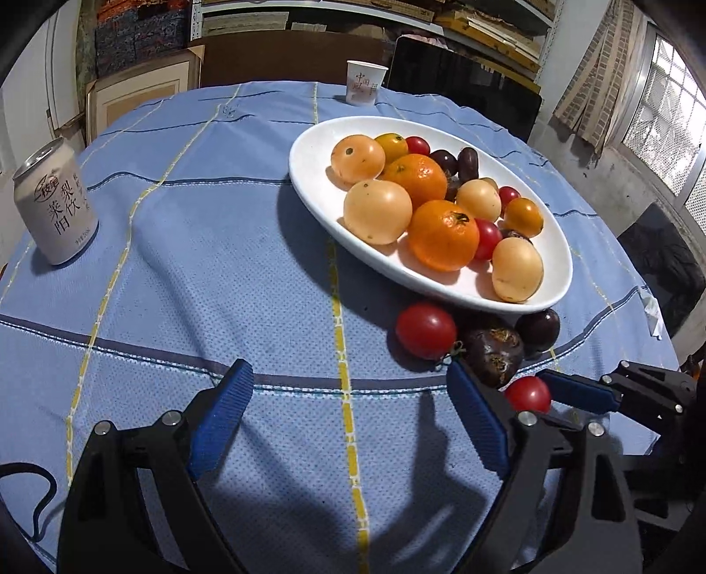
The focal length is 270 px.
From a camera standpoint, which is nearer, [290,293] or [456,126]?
[290,293]

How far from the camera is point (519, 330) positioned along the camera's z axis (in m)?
0.15

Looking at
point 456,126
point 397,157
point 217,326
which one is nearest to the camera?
point 217,326

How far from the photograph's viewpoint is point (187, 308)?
128 millimetres

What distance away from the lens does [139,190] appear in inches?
6.84

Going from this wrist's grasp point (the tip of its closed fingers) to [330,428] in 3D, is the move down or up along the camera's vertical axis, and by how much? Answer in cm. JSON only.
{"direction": "down", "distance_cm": 2.7}

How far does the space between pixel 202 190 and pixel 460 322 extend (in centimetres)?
21.6

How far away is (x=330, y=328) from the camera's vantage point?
0.14 meters

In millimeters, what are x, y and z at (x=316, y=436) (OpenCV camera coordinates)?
(-15, 64, 107)

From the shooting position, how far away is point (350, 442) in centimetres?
10.9

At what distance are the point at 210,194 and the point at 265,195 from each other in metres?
0.05

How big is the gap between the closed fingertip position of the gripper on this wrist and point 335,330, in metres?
0.02

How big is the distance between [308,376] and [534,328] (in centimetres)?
13.7

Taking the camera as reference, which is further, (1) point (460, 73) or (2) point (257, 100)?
(1) point (460, 73)

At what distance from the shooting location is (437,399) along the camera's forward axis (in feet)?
0.42

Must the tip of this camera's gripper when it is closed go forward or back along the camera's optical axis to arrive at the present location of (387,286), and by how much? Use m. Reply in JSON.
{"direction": "forward", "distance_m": 0.035}

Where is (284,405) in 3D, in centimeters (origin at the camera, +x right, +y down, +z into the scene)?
(-2.9, 5.1, 11.2)

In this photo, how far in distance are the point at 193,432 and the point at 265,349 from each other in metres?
0.07

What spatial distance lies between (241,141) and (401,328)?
0.864ft

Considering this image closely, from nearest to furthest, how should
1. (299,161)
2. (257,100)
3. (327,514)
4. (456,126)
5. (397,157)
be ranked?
(327,514), (299,161), (397,157), (257,100), (456,126)

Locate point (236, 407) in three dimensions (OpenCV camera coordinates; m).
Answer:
(-0.043, 0.044, 0.091)

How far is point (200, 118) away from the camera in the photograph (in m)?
0.29

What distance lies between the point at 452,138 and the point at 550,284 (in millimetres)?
210

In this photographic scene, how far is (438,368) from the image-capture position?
5.45 inches

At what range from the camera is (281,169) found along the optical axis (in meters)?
0.23

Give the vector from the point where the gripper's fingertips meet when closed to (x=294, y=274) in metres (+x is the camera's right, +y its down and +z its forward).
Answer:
(-0.032, -0.045, 0.028)
